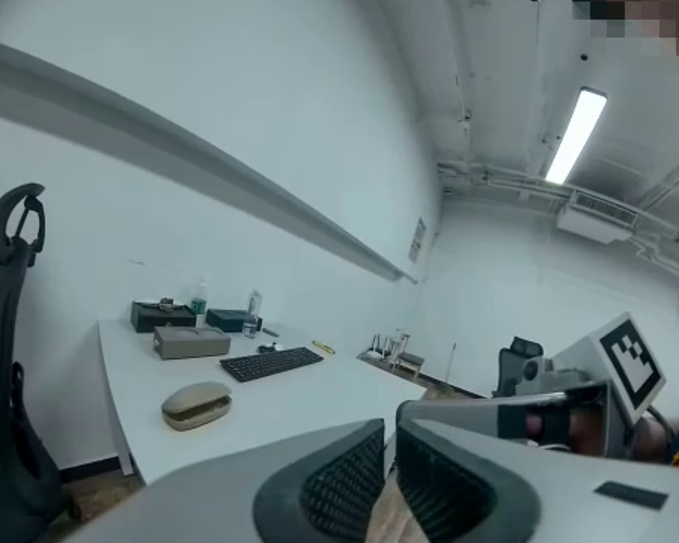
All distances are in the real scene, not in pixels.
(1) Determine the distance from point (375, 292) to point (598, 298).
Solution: 3.23 metres.
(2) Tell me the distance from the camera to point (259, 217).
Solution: 1.23 metres.
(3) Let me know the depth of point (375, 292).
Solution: 2.54 metres.
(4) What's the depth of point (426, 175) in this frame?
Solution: 2.61 metres.
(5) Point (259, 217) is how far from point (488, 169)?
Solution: 2.70 metres.
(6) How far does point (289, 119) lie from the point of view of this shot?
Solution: 1.04 metres.
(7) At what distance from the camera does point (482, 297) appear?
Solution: 2.87 metres.
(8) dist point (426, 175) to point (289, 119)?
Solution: 2.09 metres.
